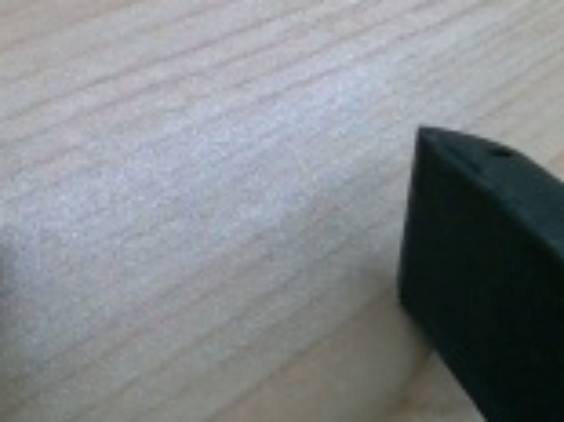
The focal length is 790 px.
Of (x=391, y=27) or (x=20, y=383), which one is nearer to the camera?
(x=20, y=383)

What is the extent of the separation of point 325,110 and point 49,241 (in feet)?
0.15

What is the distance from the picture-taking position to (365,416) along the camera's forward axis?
0.10 m

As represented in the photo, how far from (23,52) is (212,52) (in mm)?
30

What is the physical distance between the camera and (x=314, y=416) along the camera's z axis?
0.341 feet

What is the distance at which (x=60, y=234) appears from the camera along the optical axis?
0.11m

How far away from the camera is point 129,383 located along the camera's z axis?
0.330 feet

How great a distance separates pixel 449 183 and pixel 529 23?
62 mm

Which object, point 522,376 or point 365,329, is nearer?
point 522,376

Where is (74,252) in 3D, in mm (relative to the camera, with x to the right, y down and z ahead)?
(-29, 6, 107)

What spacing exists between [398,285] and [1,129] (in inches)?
2.38

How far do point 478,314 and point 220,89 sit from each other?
55 millimetres

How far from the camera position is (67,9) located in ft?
0.41

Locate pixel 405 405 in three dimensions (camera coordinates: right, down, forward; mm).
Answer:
(15, 24, 107)

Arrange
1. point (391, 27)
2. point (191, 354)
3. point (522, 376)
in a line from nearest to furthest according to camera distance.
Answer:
point (522, 376) < point (191, 354) < point (391, 27)

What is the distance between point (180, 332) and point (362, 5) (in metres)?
0.06

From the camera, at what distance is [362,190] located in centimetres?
12.0

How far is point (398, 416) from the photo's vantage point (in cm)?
10.6

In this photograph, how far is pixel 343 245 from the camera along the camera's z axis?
0.378ft

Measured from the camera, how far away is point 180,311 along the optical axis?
0.11 m

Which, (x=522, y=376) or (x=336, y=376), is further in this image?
(x=336, y=376)

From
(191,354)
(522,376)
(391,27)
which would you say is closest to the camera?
(522,376)

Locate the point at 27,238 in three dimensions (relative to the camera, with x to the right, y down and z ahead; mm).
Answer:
(-35, 4, 106)
